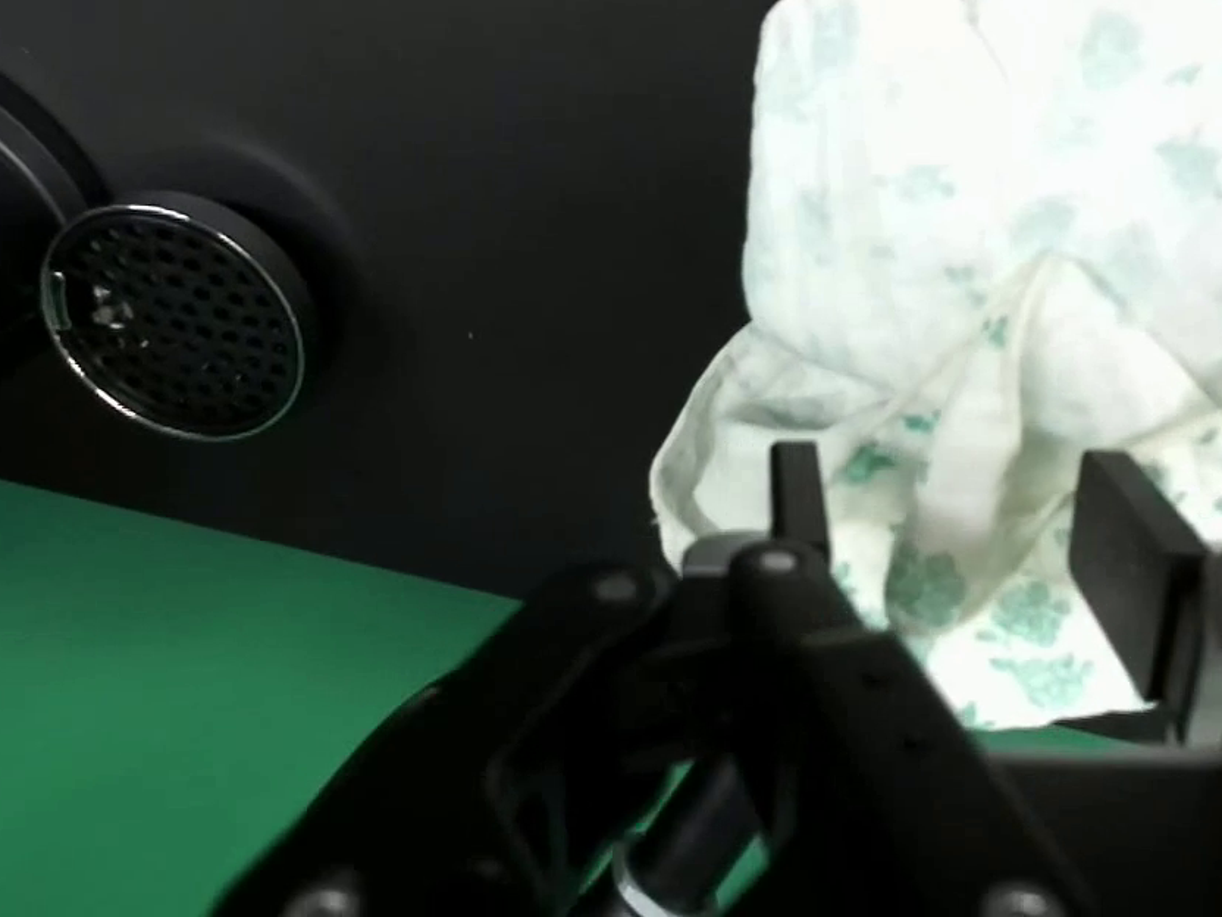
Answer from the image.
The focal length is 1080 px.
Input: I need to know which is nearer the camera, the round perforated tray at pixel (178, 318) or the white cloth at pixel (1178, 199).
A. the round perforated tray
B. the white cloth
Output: B
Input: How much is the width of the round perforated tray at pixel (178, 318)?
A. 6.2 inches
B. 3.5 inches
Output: B
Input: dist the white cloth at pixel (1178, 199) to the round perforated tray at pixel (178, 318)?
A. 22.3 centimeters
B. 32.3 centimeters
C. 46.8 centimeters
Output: B
